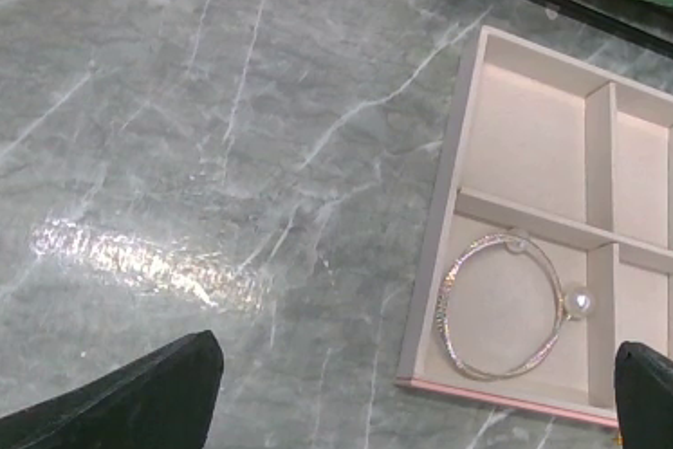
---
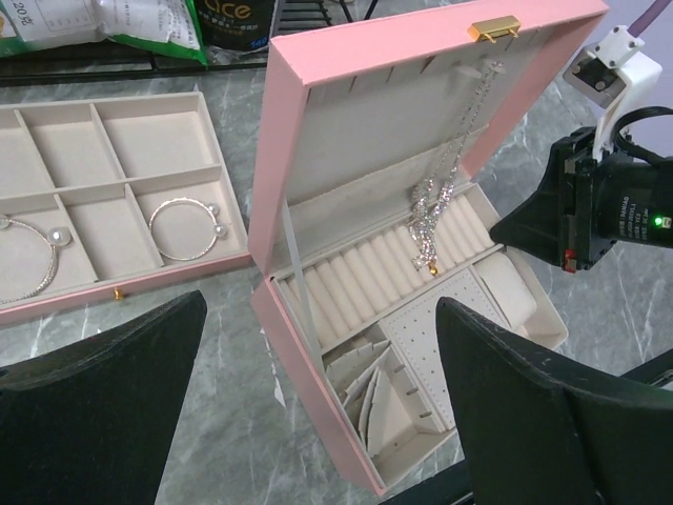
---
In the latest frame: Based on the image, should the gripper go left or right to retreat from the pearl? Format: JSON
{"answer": "right"}

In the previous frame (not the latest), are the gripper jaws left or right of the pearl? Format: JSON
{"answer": "left"}

